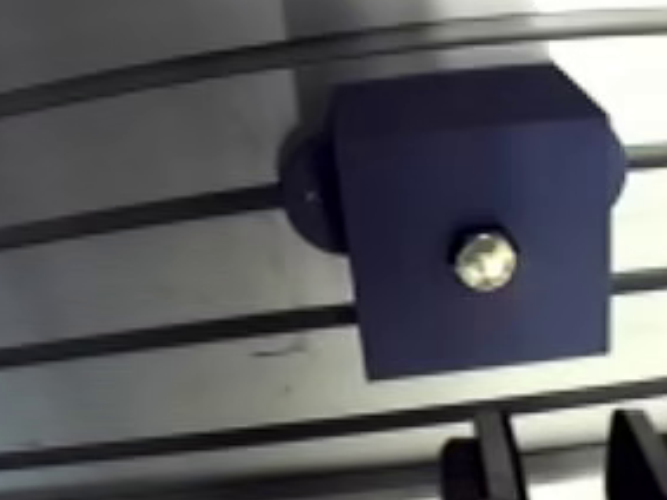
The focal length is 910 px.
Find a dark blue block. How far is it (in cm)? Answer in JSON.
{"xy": [458, 152], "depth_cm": 23.6}
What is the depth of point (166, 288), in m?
0.33
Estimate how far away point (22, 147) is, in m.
0.29
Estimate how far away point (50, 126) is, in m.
0.29
